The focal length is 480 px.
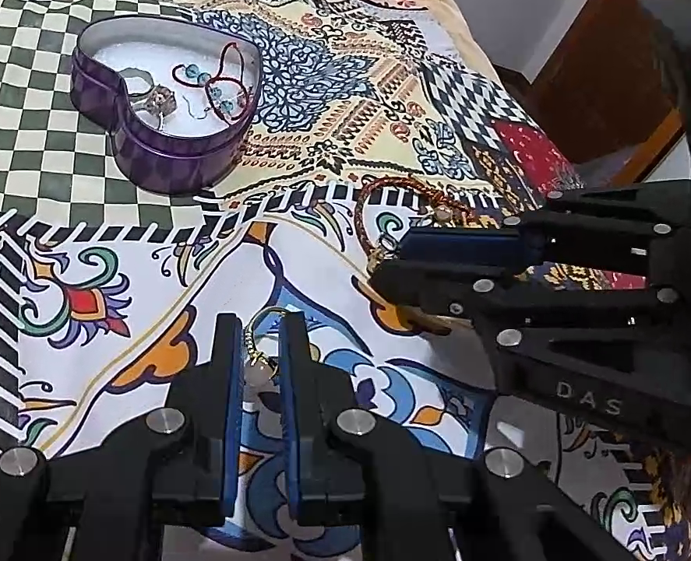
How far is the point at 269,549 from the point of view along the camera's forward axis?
105mm

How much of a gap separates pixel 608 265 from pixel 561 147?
2.043 meters

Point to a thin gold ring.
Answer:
[257, 355]

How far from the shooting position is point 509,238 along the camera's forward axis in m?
0.176

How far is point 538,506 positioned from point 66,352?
14.1 centimetres

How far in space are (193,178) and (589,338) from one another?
0.557 feet

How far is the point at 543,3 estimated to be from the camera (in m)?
1.797

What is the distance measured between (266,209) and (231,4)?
20.5 centimetres

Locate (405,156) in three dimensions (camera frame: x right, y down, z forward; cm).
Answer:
(3.3, -6.4, 24.6)

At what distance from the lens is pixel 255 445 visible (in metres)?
0.122

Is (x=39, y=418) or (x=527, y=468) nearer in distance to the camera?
(x=527, y=468)

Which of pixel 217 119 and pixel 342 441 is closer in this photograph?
pixel 342 441

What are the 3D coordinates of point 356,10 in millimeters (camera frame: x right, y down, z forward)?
(21, -296, 471)

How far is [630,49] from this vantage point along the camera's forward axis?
61.61 inches

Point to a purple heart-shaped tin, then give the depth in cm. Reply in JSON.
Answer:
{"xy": [169, 154], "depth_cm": 18.5}

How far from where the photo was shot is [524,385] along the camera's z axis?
0.421 feet

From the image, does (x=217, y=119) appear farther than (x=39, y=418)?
Yes

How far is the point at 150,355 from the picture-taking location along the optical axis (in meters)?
0.143

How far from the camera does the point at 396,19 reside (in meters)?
0.606
